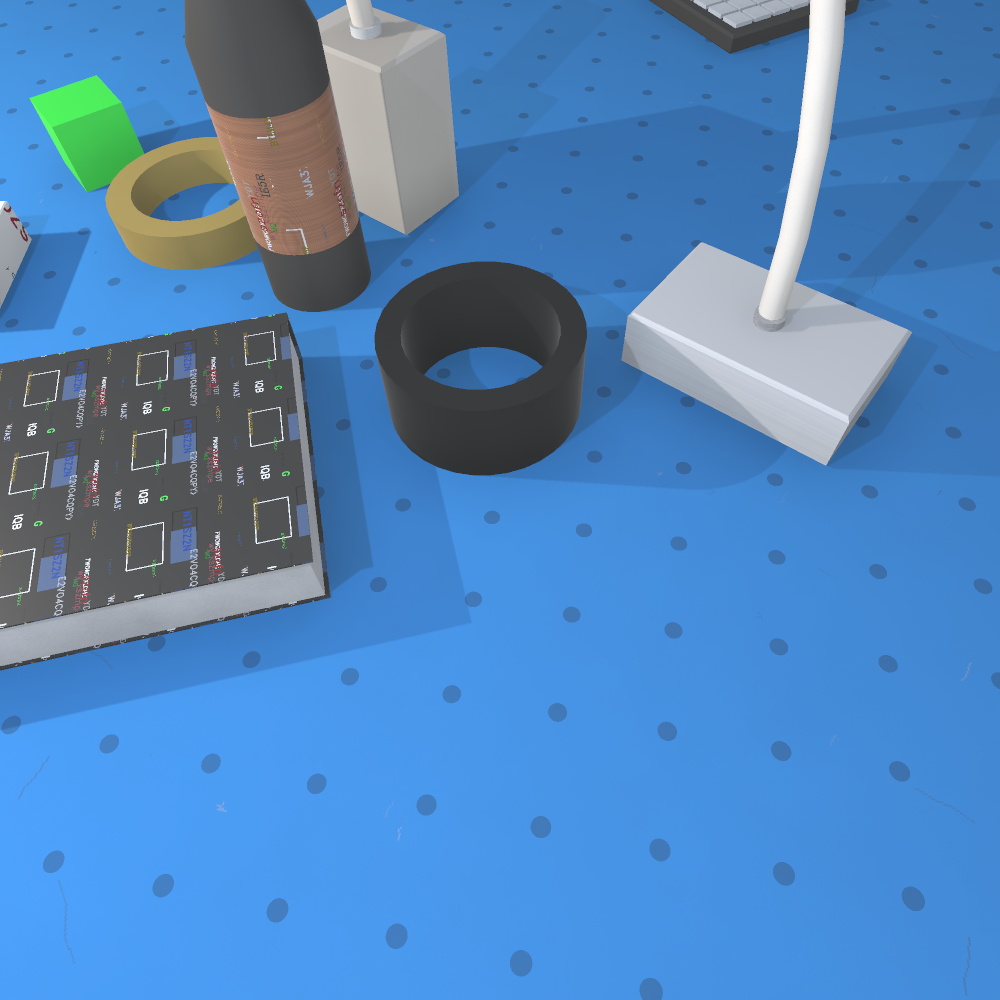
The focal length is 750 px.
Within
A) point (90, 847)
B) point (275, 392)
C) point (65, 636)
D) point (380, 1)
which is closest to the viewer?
point (90, 847)

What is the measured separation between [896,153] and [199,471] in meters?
0.493

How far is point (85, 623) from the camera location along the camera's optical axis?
1.003 feet

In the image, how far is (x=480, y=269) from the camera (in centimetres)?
38.0

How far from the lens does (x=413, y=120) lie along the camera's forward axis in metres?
0.425

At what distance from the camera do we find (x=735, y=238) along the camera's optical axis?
18.20 inches

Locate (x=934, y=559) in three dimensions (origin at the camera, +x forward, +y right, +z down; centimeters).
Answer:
(33.3, 19.4, 2.7)

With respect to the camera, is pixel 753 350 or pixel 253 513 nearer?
pixel 253 513

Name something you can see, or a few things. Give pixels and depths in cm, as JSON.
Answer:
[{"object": "cube", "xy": [89, 130], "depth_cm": 48.7}]

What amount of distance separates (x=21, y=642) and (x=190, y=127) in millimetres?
417

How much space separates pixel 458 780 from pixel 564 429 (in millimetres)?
171

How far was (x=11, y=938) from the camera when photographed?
261 millimetres

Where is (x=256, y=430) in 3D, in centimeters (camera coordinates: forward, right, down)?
(34.4, -11.2, -3.2)

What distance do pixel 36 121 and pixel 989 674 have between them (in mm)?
705

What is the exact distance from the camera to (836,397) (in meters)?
0.341

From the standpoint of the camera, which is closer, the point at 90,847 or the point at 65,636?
the point at 90,847

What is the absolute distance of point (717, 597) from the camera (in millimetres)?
326

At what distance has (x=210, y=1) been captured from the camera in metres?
0.310
